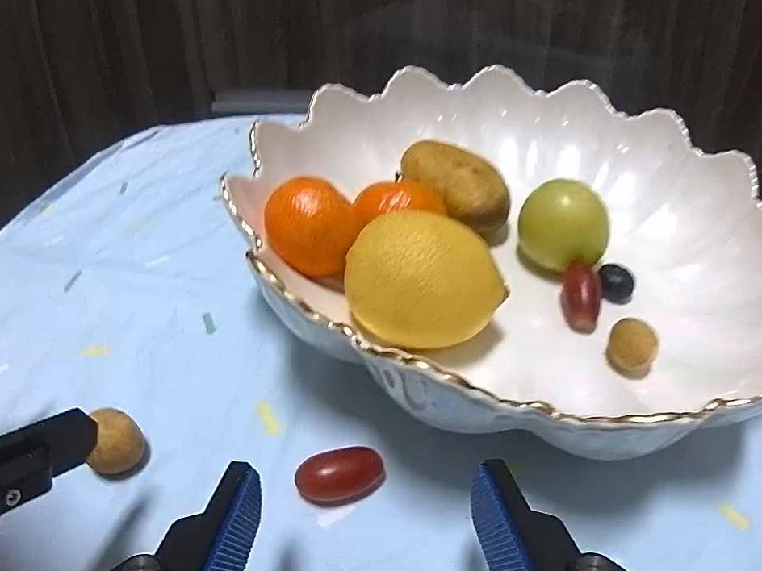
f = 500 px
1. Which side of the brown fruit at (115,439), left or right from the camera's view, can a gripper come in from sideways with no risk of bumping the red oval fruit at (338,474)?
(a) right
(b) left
b
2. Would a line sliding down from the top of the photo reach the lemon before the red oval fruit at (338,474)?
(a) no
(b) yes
b
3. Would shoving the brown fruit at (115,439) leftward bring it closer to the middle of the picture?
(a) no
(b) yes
a
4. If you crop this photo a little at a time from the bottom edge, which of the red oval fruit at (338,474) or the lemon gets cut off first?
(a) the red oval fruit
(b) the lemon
a
